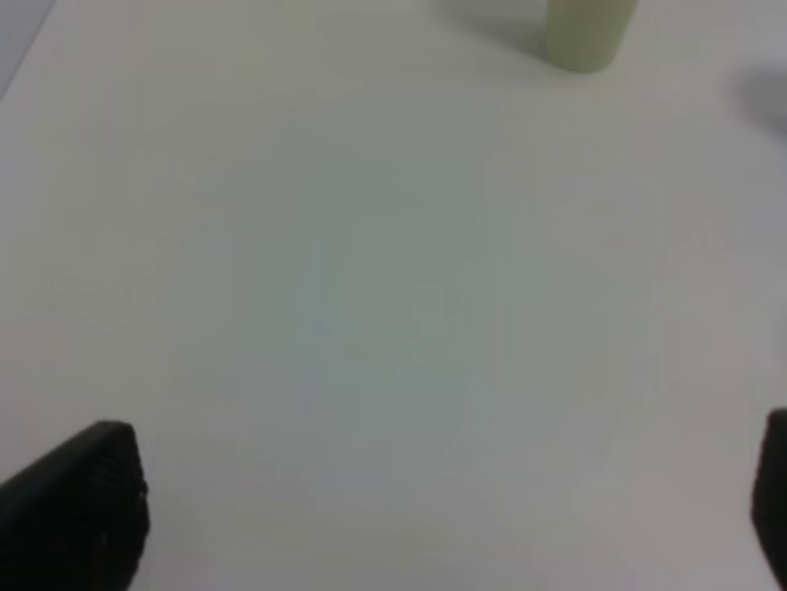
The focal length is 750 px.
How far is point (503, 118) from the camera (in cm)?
45.4
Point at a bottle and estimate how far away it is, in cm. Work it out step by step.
Position in the image: (585, 30)
Endpoints: (545, 36), (622, 36)
Span in pixels = 622 - 545 = 77 px
Real span ~ 4.7 cm
Distance from the camera = focal length * real span / span in pixels = 750 * 4.7 / 77 = 45.8 cm
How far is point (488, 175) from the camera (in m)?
0.422
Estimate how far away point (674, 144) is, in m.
0.442
